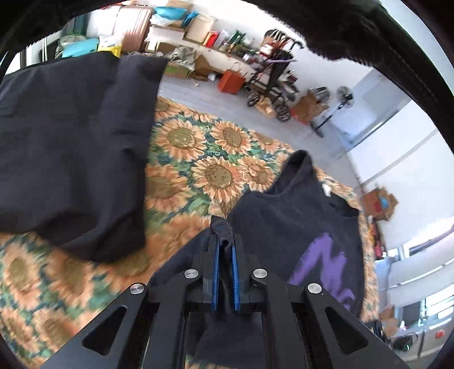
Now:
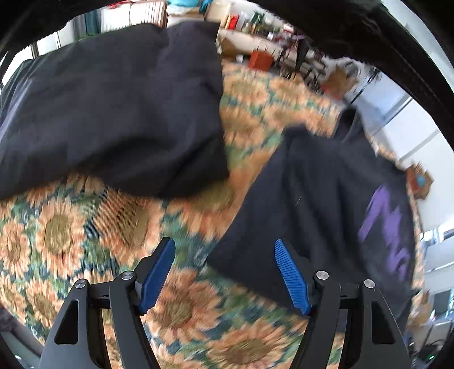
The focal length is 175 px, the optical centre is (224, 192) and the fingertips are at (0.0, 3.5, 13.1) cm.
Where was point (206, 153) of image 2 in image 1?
[121, 230]
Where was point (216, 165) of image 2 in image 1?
[130, 239]
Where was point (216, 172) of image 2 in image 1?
[132, 244]
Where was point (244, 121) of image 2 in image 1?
[170, 180]
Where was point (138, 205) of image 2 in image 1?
[76, 261]
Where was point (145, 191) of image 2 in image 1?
[78, 255]
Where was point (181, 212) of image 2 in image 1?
[107, 274]
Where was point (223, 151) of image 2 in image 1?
[141, 219]
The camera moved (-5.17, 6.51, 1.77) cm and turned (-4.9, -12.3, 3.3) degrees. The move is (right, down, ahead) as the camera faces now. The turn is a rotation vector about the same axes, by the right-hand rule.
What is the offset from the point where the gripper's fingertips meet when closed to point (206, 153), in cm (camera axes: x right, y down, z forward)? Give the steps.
Match in image 1: (121, 230)
Lens distortion: too large to triangulate
Depth ≈ 15.6 cm
Right of the camera = (x - centre x) × depth / focal length = (206 - 224) × 15.6 / 175 = -1.6 cm
Down from the camera = (y - centre y) × depth / focal length = (153 - 192) × 15.6 / 175 = -3.5 cm
From the fingertips = (right, down, depth) - fingertips = (-1.6, -3.5, 15.6) - (0.0, 3.5, 13.1) = (-1.6, -7.0, 2.5) cm
Between the fingers? no
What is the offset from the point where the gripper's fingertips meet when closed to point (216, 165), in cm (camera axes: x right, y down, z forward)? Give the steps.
Match in image 1: (130, 239)
Lens distortion: too large to triangulate
Depth ≈ 16.8 cm
Right of the camera = (x - centre x) × depth / focal length = (216 - 224) × 16.8 / 175 = -0.8 cm
Down from the camera = (y - centre y) × depth / focal length = (165 - 192) × 16.8 / 175 = -2.6 cm
From the fingertips = (right, down, depth) - fingertips = (-0.8, -2.6, 16.8) - (0.0, 3.5, 13.1) = (-0.8, -6.1, 3.7) cm
Between the fingers? no
